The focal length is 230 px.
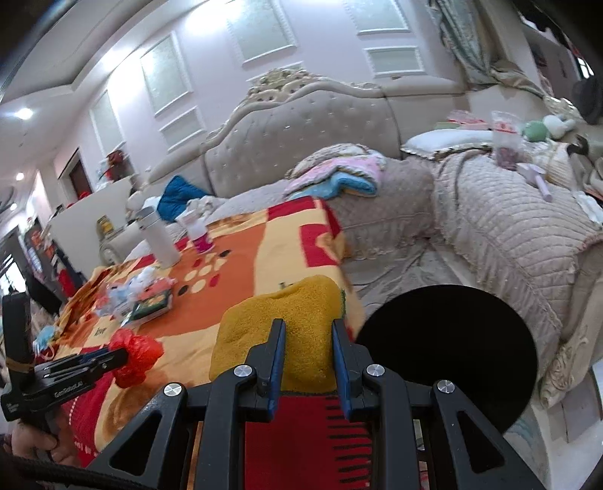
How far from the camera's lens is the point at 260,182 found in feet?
5.343

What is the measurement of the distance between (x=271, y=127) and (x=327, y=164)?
0.705 m

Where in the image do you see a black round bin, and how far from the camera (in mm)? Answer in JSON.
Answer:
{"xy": [449, 354], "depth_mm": 235}

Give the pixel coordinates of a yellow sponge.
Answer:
[302, 313]

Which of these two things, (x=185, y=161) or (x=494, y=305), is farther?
(x=185, y=161)

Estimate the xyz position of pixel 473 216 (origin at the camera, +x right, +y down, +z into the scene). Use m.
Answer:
(0.650, -0.195, 0.700)

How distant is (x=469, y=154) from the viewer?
85.0 cm

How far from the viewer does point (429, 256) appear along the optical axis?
102.6 centimetres

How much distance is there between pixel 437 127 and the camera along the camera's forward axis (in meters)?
1.246

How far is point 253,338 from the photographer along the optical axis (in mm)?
137

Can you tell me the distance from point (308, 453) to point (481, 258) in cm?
87.6

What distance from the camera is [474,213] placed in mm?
688

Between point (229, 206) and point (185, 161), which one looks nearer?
point (229, 206)

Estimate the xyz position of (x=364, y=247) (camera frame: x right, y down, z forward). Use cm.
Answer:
(30.9, -10.1, 114.8)

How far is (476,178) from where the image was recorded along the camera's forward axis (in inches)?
26.93

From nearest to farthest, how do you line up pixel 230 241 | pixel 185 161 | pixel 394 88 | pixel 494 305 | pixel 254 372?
pixel 254 372 → pixel 494 305 → pixel 230 241 → pixel 394 88 → pixel 185 161

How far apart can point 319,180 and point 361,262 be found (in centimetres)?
46.2

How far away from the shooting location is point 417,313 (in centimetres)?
25.3

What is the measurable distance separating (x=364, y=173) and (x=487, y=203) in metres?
0.538
